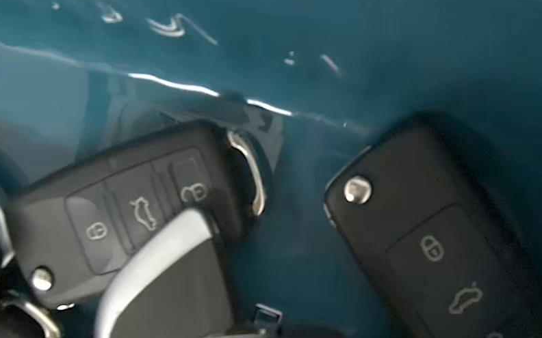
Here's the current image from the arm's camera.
Input: Give me the depth of the point at 32,94. Tell me briefly.
Output: Maybe 140 mm.
Input: From this vantage point, how far off is the point at 371,192? Tell me briefly.
Output: About 110 mm from the camera.
Input: Is the point at 411,115 nearer the camera than the point at 11,79 is? Yes or no?
Output: Yes.
Input: is the point at 221,41 closer than 50 mm to the camera
Yes or no?
Output: No.
Input: Could you estimate how far the point at 64,310 is from the camera? Tell me briefly.
Output: That's 124 mm.
Input: How far does the camera sit from the point at 4,174? Tell me briefly.
Output: Looks like 141 mm.
